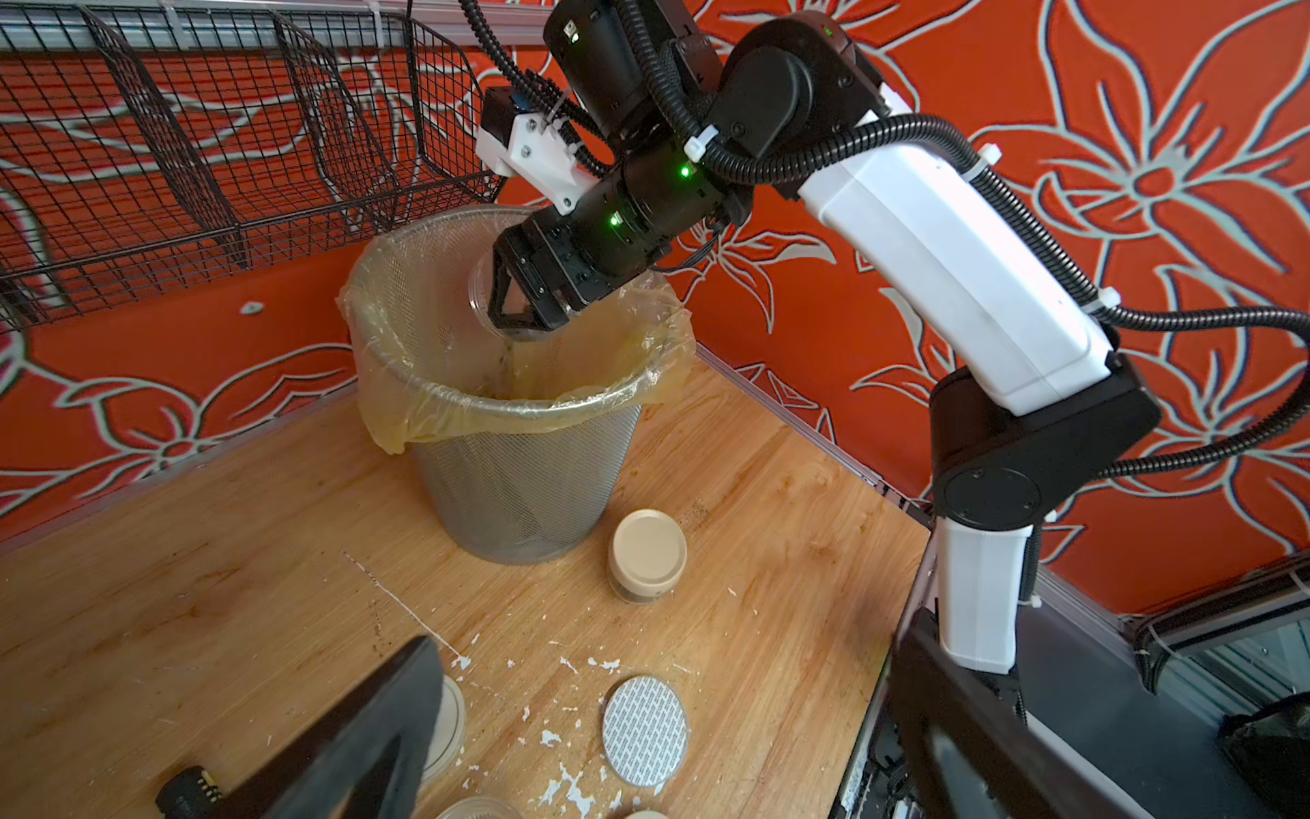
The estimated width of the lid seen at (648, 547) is eight centimetres.
